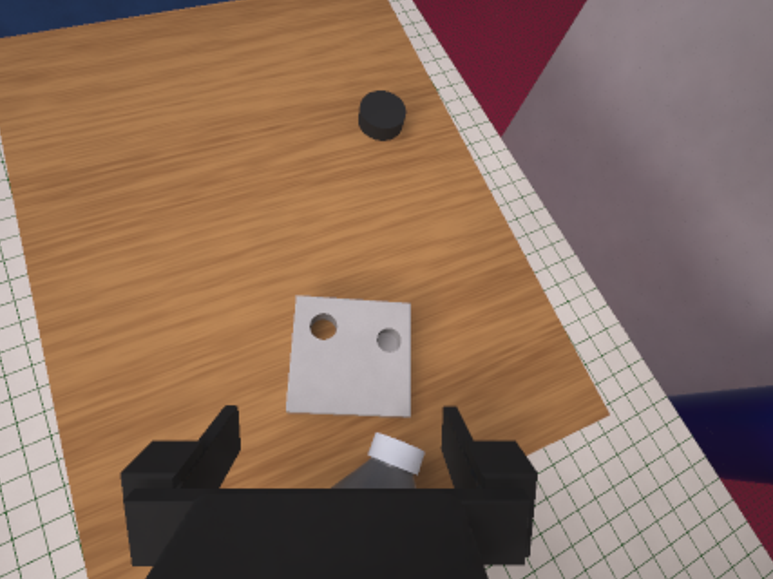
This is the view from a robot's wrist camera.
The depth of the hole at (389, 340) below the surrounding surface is 1.2 centimetres.
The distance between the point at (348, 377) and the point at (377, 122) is 20.3 centimetres.
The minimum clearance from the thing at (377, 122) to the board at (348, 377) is 14.4 centimetres.
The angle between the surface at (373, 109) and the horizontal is 1 degree.
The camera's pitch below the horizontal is 68 degrees.
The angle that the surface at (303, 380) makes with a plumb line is 90 degrees.
